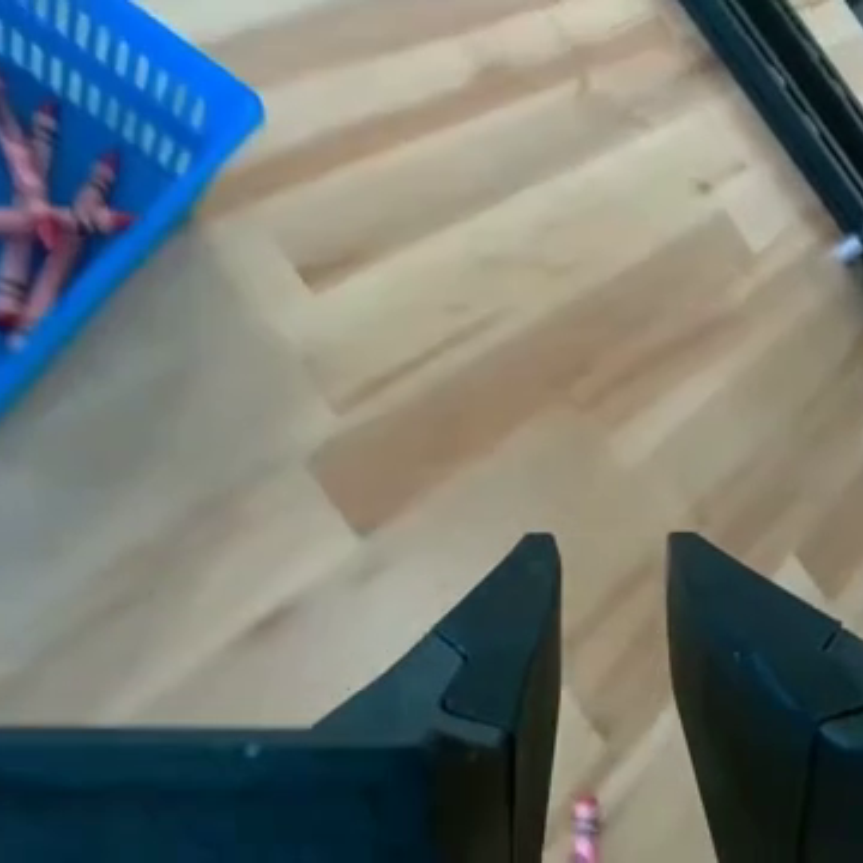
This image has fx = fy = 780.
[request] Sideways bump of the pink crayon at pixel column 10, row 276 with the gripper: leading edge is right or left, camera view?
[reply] left
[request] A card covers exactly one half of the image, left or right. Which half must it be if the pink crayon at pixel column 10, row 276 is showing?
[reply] right
